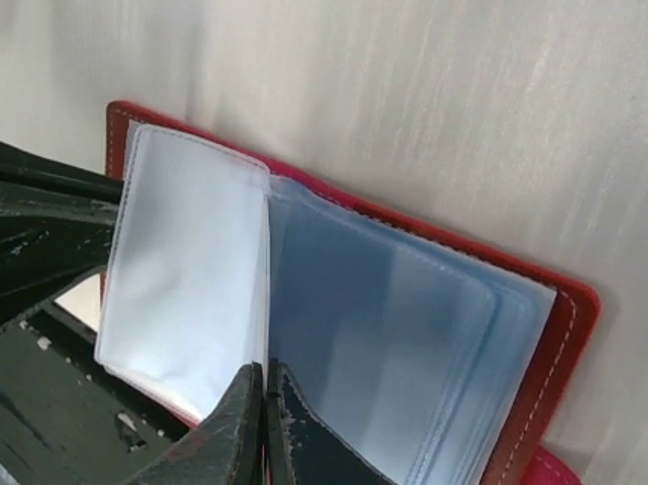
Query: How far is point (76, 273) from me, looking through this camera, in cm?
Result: 17.3 cm, roughly.
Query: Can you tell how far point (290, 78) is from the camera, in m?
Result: It's 0.154 m away.
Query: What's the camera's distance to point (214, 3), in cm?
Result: About 16.3 cm.
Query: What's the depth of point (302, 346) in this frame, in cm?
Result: About 15.9 cm.
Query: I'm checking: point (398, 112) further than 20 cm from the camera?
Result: no
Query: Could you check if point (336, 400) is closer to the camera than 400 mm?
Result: yes
